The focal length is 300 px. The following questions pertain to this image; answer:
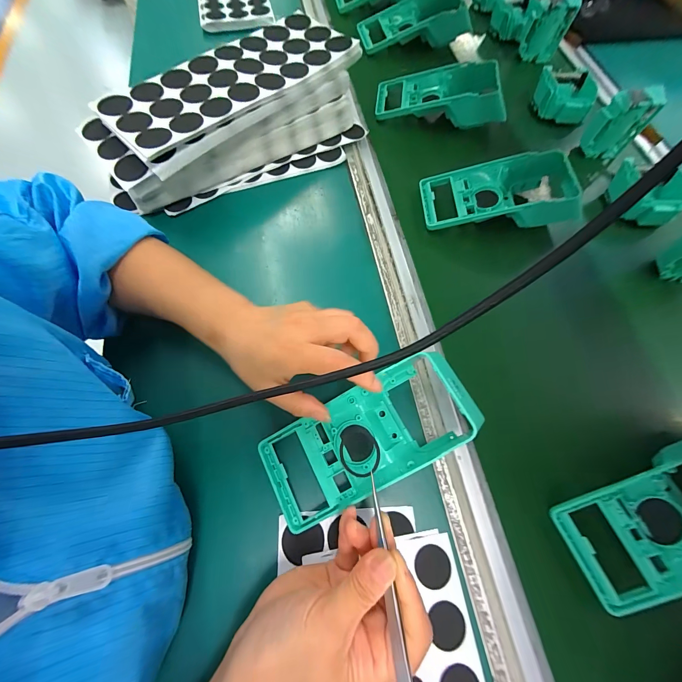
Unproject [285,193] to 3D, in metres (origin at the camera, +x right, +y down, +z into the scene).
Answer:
(-0.076, -0.201, 0.407)

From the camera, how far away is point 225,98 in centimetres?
32.9

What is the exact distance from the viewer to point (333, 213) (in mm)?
417

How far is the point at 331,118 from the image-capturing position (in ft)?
1.321

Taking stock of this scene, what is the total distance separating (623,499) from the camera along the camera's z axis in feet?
0.839

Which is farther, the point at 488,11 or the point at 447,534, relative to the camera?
the point at 488,11

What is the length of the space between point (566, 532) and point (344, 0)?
2.901ft

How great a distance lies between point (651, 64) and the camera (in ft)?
1.841

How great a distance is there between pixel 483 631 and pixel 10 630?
0.292 metres

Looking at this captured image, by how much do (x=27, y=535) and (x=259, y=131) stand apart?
1.353 ft

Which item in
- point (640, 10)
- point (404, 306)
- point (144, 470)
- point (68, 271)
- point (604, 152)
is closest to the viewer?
point (144, 470)

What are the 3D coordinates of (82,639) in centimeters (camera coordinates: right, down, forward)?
(-12.8, 14.8, 14.8)

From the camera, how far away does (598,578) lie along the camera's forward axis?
0.244 m

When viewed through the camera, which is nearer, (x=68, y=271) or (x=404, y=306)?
(x=68, y=271)

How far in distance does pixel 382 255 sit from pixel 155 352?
0.273 metres

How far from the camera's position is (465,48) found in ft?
1.796

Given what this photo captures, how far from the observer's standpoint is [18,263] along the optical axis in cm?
20.3

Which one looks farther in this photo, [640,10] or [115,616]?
[640,10]

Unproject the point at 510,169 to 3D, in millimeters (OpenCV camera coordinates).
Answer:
(217, -220, 383)

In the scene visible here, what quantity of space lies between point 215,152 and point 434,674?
0.523m

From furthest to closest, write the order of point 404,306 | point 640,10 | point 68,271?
point 640,10 → point 404,306 → point 68,271

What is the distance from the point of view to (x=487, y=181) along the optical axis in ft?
1.258

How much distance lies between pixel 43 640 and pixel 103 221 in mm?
281
